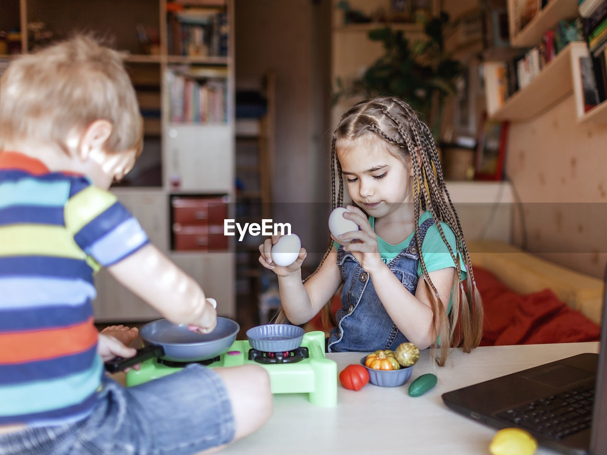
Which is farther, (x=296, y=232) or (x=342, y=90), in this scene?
(x=342, y=90)

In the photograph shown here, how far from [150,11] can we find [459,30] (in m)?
1.95

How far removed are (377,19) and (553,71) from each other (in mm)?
2164

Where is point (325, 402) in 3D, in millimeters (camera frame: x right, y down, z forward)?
(31, 248, 791)

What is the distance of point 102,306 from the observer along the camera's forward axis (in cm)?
329

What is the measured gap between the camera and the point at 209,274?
3415 millimetres

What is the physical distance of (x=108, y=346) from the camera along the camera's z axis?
75 centimetres

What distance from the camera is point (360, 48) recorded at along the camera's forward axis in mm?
3956

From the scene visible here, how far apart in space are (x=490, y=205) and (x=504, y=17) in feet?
2.91

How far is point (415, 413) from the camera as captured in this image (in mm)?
771

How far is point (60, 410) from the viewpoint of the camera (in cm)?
56

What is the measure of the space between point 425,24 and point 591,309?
1.98 m

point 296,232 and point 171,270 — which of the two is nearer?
point 171,270

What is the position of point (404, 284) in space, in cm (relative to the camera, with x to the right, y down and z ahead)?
(20, 11, 112)

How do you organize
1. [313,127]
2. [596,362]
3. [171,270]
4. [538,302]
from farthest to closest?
[313,127] > [538,302] > [596,362] > [171,270]

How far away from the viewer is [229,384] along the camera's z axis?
658 millimetres

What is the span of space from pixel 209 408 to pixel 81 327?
0.17 meters

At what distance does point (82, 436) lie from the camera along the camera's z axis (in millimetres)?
566

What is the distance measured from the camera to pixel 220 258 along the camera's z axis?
3385 mm

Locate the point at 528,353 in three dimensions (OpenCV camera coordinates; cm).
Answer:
(41, 23, 102)

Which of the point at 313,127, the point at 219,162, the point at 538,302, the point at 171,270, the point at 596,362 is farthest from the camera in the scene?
the point at 313,127

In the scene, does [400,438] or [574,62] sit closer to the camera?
[400,438]

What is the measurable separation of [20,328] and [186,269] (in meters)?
2.90
